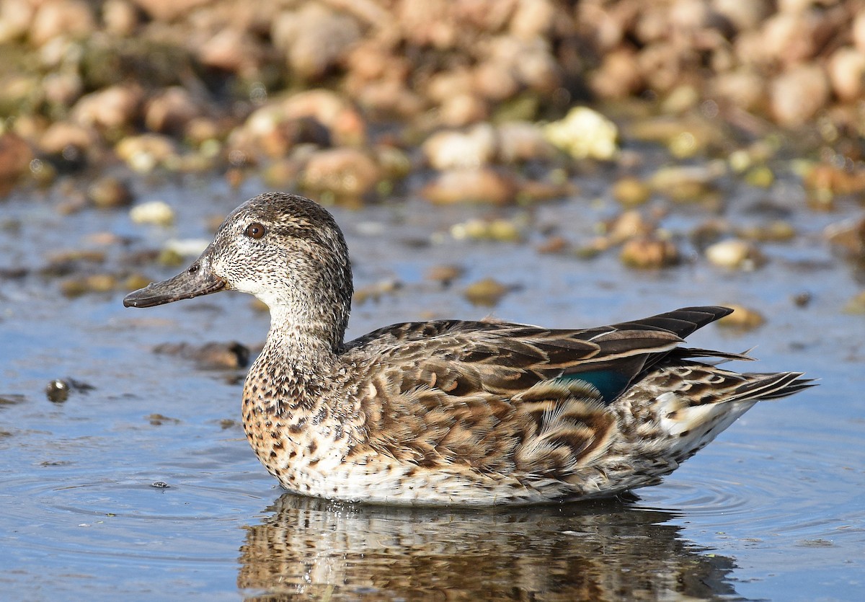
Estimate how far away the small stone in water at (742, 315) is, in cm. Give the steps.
Endpoints: (718, 323), (765, 320)
True size: about 34.1 cm
Size in the image = sqrt((765 - 718)^2 + (323 - 320)^2) = 47 px
Focal length: about 1340 px
Depth = focal length * true size / size in the image = 1340 * 34.1 / 47 = 972.2 cm
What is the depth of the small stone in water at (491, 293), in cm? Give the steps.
Endpoints: (464, 290), (511, 290)
True size: about 35.7 cm
Size in the image = 511 - 464 = 47 px
Depth = focal length * true size / size in the image = 1340 * 35.7 / 47 = 1017.8 cm
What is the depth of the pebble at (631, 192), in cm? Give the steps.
Endpoints: (612, 192), (650, 192)
True size: about 37.2 cm
Size in the image = 650 - 612 = 38 px
Depth = focal length * true size / size in the image = 1340 * 37.2 / 38 = 1311.8 cm
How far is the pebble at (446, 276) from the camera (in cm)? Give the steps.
Endpoints: (427, 274), (462, 274)
True size: about 28.0 cm
Size in the image = 462 - 427 = 35 px
Depth = focal length * true size / size in the image = 1340 * 28.0 / 35 = 1072.0 cm
